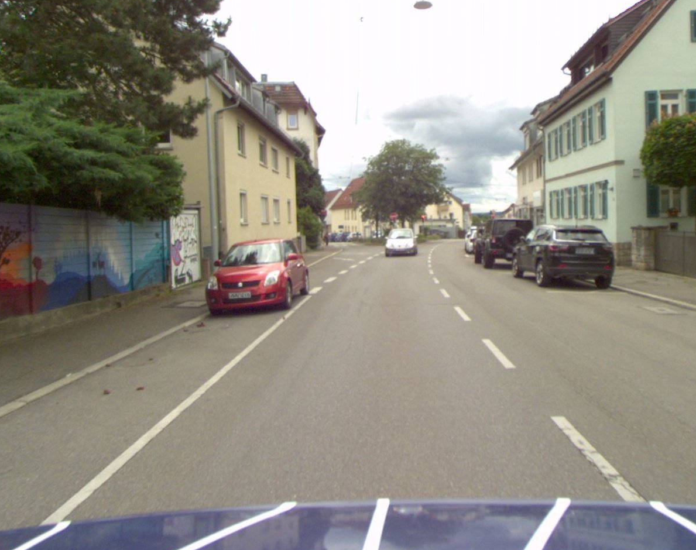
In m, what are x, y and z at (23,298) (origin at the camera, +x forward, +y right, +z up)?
(9.03, -5.18, -0.34)

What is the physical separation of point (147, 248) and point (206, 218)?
6539 mm

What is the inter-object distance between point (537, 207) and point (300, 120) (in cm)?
2672

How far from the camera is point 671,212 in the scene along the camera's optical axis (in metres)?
17.8

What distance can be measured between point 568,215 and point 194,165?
16822 mm

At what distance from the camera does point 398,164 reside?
2034 inches

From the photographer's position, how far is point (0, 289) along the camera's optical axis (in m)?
8.56

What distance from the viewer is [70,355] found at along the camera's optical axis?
27.2 feet

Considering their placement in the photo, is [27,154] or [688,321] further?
[688,321]

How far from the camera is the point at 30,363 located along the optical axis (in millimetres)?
7822

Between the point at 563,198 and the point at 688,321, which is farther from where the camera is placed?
the point at 563,198

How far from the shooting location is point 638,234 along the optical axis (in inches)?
656

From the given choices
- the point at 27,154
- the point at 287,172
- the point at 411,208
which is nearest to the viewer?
the point at 27,154

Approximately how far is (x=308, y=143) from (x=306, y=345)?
44.3m

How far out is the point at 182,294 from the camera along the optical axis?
15.3 metres

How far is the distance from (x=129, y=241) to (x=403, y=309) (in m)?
6.52

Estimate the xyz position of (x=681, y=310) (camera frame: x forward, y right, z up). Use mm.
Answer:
(10080, 6560, -676)

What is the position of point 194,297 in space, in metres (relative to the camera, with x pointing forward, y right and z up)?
(14.78, -4.07, -0.55)

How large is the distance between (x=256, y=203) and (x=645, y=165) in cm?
1585

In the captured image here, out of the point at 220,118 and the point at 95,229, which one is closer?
the point at 95,229

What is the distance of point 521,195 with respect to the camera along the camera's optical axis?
39.6 meters

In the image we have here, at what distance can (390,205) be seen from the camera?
52462mm

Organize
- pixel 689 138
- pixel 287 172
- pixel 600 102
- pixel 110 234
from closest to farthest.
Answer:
pixel 110 234
pixel 689 138
pixel 600 102
pixel 287 172
